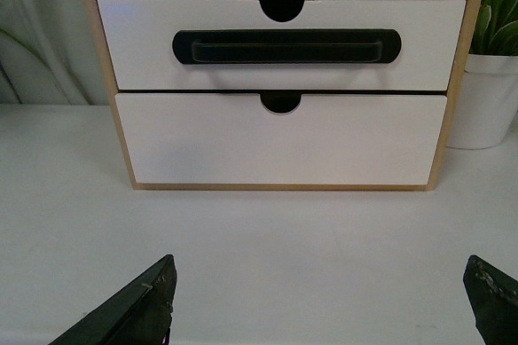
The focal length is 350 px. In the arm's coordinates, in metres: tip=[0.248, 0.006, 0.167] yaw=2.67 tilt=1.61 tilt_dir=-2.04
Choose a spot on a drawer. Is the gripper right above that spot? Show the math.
Drawer: at (140, 27)
Spot straight below the gripper: below the picture
Offset right in the picture ≈ -0.137 m
Offset up in the picture ≈ 0.265 m
Picture right, in the arm's axes = (cos(yaw), sin(yaw)) = (cos(2.67), sin(2.67)) = (-0.891, 0.454)
Picture up, in the arm's axes = (-sin(yaw), cos(yaw)) = (-0.454, -0.891)
Move = offset right × picture right + offset up × picture up = -0.137 × (-0.891, 0.454) + 0.265 × (-0.454, -0.891) = (0.002, -0.298) m
Goal = tip + move = (0.248, 0.006) + (0.002, -0.298) = (0.250, -0.292) m
Distance to move = √(0.002² + (-0.298)²) = 0.298 m
Lined up (within 0.02 m)? 0.298 ≥ 0.02, so no
